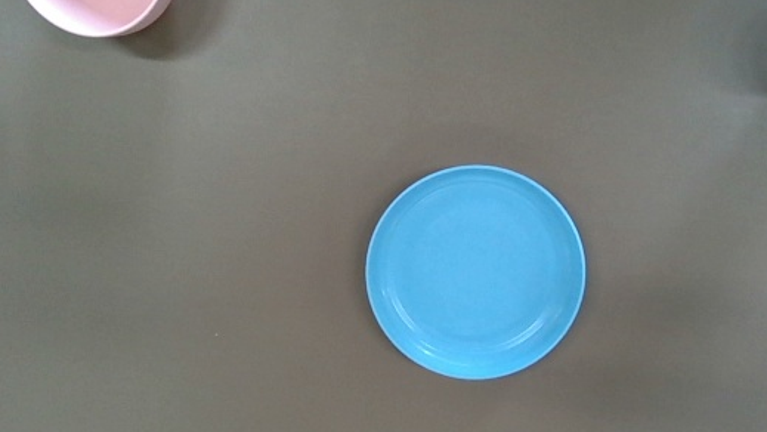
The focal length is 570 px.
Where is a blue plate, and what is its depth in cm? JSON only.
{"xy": [476, 265], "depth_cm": 53.8}
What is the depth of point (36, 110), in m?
0.538
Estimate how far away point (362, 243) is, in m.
0.545
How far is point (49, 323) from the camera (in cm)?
58.3
